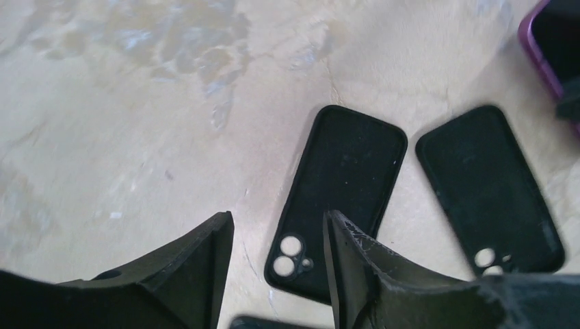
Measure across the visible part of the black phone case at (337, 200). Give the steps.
True size: about 15.5 cm
Edge pixels: (304, 296), (367, 115)
Size in pixels = sqrt((367 - 304)^2 + (296 - 115)^2) = 192 px
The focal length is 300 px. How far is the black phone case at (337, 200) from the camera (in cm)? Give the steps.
Distance from the camera = focal length * true size / size in pixels = 300 * 15.5 / 192 = 24.2 cm
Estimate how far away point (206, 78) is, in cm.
22.8
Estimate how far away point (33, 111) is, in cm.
22.4
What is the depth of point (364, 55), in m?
0.232
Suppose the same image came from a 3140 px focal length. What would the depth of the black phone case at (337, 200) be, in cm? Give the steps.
Distance from the camera = focal length * true size / size in pixels = 3140 * 15.5 / 192 = 253.5 cm
